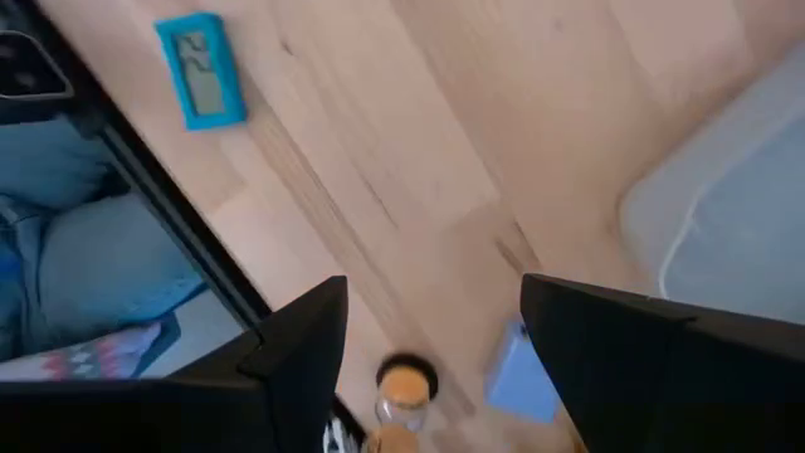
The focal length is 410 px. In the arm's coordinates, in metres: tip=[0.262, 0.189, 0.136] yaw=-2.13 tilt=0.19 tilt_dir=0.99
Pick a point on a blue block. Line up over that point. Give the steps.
Blue block: pixel (521, 394)
Spot straight below the gripper: (466, 172)
Gap right in the image ≈ 0.043 m
Gap up in the image ≈ -0.137 m
Image right, in the arm's axes = (cos(yaw), sin(yaw)) = (cos(-2.13), sin(-2.13)) = (-0.531, -0.848)
Image up, in the arm's axes = (-sin(yaw), cos(yaw)) = (0.848, -0.531)
Move = gap right · image right + gap up · image up = 0.043 · (-0.531, -0.848) + (-0.137) · (0.848, -0.531) = (-0.139, 0.036) m
Goal = tip + move = (0.262, 0.189) + (-0.139, 0.036) = (0.123, 0.225) m
Length of the move = √((-0.139)² + 0.036²) = 0.144 m
Lined up before the move (within 0.02 m)? 0.144 ≥ 0.02, so no
